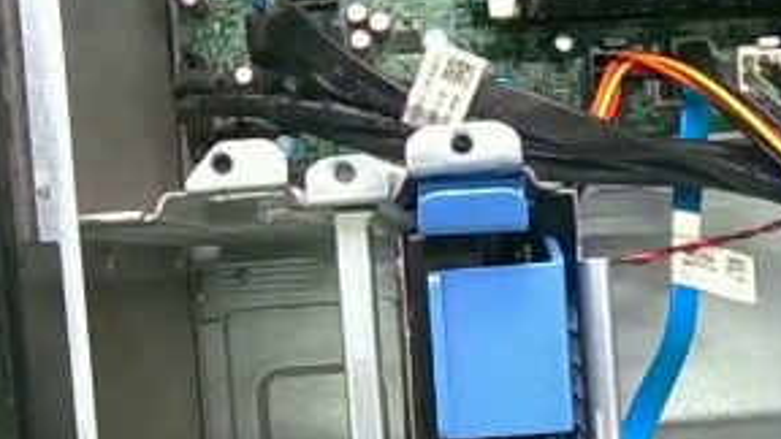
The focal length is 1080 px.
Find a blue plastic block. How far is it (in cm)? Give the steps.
Pixel: (497, 318)
Opposite edges: (495, 267), (506, 435)
Apparent span = sqrt((506 - 495)^2 + (435 - 267)^2) = 168 px
Physical span ≈ 2.6 cm
Distance from the camera = focal length * physical span / apparent span = 1080 * 2.6 / 168 = 16.7 cm
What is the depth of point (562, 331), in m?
0.165
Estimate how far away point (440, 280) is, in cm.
16.4
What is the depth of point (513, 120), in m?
0.236
